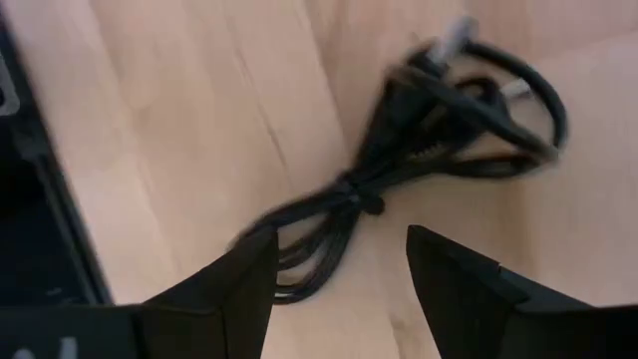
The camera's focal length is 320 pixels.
### For this image, determine the depth of point (131, 163). In cm, please. Leave out the unit.
14.3

### From the camera's point of view, is point (474, 20) or point (70, 251) farther away?
point (70, 251)

### depth from camera for point (317, 309)
In cm, please. Leave out the unit.
12.7

### i need the depth for point (413, 250)
In cm, please. Leave out the unit.
10.0

### How far away from the viewer does point (424, 82) sit, in cm? Leave out the unit.
8.8

### What's the length of the vector from point (474, 20) to point (317, 309), in cm? Leave out the unit.
11.1

### Let me know the depth of point (382, 36). In cm, please. Leave out the unit.
9.8

